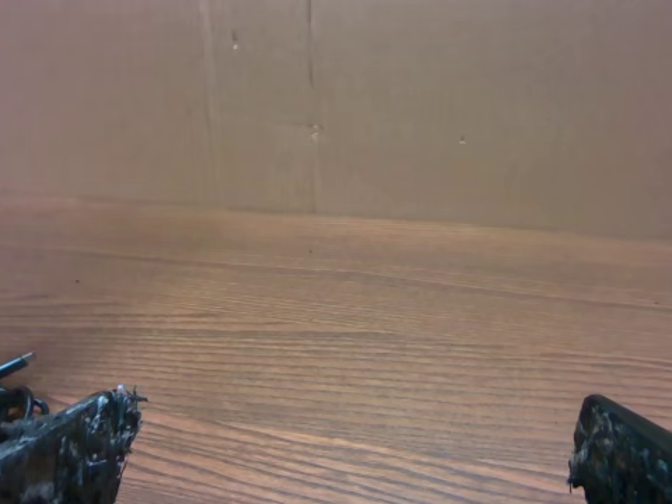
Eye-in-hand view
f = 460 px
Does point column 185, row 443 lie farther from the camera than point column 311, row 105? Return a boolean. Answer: false
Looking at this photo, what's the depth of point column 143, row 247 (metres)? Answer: Maybe 0.564 m.
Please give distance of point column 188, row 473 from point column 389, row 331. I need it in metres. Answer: My estimate is 0.195 m.
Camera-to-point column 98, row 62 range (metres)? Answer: I'd say 0.625 m.
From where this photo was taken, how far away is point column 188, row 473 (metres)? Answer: The camera is 0.283 m from point column 188, row 473.
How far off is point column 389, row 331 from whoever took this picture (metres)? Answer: It's 0.403 m away.
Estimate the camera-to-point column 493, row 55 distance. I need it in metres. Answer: It's roughly 0.510 m from the lens.
